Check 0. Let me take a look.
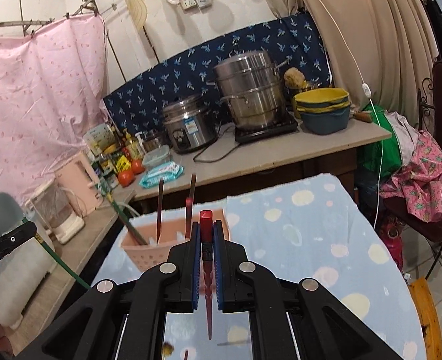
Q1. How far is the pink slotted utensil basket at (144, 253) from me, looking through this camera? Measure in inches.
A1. 11.9

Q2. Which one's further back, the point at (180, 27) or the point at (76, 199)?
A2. point at (180, 27)

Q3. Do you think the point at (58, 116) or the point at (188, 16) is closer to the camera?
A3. point at (58, 116)

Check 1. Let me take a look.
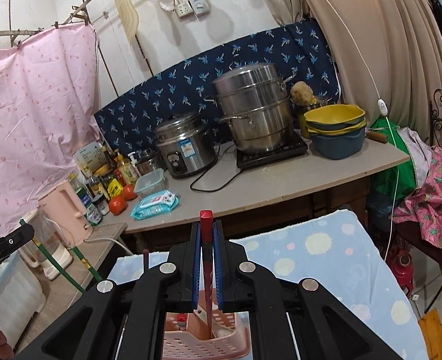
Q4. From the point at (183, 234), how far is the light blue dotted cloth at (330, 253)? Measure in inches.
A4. 23.0

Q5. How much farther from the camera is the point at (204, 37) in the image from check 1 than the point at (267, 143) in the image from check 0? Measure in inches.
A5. 5.5

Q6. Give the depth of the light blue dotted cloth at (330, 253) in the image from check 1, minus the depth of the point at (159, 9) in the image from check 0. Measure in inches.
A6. -22.1

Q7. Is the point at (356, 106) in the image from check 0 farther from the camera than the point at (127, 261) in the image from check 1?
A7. yes

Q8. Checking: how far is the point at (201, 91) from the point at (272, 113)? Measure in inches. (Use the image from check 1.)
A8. 18.9

